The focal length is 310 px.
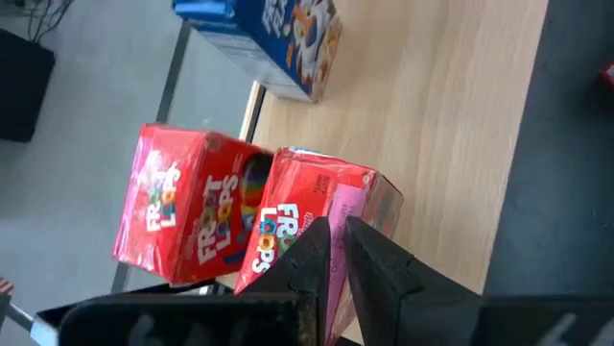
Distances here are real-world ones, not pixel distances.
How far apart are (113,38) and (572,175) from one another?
217.8 cm

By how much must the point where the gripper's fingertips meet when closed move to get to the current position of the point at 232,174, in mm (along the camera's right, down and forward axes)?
(-50, -20, 52)

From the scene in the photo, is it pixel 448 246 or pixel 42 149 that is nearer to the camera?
pixel 448 246

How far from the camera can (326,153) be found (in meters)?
0.25

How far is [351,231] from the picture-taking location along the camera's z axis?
9.3 cm

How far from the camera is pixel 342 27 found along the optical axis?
25.6cm

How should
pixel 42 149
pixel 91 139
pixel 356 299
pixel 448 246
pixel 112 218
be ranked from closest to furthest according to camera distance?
pixel 356 299 → pixel 448 246 → pixel 112 218 → pixel 91 139 → pixel 42 149

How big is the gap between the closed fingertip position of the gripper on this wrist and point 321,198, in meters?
0.01

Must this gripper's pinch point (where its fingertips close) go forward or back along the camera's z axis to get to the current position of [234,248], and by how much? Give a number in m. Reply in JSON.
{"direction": "forward", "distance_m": 0.064}

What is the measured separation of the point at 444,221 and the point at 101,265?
1817 millimetres

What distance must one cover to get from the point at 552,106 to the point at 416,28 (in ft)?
0.39

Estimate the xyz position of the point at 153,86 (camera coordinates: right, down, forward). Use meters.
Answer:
(-0.804, -0.458, 1.594)

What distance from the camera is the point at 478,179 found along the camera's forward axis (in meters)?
0.21

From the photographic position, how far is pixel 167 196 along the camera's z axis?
0.463ft

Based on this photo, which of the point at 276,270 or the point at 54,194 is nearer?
the point at 276,270

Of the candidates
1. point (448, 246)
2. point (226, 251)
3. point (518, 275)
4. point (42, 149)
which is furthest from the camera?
point (42, 149)

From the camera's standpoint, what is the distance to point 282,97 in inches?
10.24

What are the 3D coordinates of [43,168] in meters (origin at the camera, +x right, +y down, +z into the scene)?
(-1.597, -0.043, 1.843)

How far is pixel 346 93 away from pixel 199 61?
146.5 cm

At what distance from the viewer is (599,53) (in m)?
0.23

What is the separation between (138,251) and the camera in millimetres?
144

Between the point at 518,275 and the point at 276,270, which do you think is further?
the point at 518,275

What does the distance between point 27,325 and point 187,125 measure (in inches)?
57.60

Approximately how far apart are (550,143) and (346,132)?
15.2 centimetres

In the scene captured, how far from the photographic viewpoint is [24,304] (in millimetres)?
1735

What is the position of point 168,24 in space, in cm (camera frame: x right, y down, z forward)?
(-74.3, -79.4, 161.9)

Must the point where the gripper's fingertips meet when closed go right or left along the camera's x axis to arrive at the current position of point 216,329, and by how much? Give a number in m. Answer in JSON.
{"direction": "left", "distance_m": 0.021}
